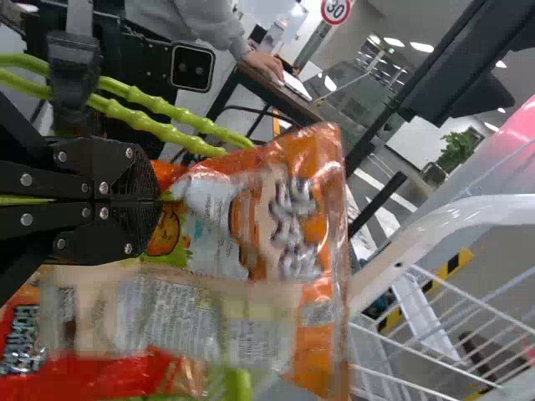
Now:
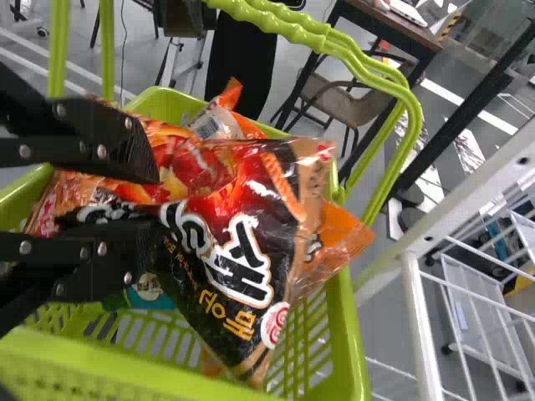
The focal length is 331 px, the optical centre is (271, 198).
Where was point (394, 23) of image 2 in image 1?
[285, 97]
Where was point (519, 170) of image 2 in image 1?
[396, 271]
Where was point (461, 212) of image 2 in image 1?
[356, 302]
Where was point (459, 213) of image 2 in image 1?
[354, 303]
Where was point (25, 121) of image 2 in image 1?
on the gripper
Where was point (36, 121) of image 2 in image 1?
on the gripper
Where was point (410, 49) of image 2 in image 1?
[296, 117]
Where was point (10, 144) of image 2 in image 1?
on the gripper
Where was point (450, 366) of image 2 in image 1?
out of view
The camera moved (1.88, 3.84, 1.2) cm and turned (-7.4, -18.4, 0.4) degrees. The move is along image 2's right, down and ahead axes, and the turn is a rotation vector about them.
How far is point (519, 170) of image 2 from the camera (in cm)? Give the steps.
In image 1: (396, 271)
Lens distortion: small
With the camera's turn undone = (396, 271) rotated by (7.4, 18.4, -0.4) degrees = (536, 235)
Parallax in y = 235 - 170 = 65 px
Pixels from centre = 235 - 198 = 37 px
Depth = (focal length · move down - pixels from centre · move ahead) / parallax = (331 · 3.84 - 37 · 1.2) / 65 = (1271.04 - 44.4) / 65 = 1226.64 / 65 = 18.9 cm
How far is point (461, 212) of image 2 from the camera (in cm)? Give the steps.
In image 1: (356, 302)
Lens distortion: small
With the camera's turn undone = (356, 302) rotated by (7.4, 18.4, -0.4) degrees = (480, 267)
Parallax in y = 267 - 212 = 55 px
Pixels from centre = 267 - 198 = 69 px
Depth = (focal length · move down - pixels from centre · move ahead) / parallax = (331 · 3.84 - 69 · 1.2) / 55 = (1271.04 - 82.8) / 55 = 1188.24 / 55 = 21.6 cm
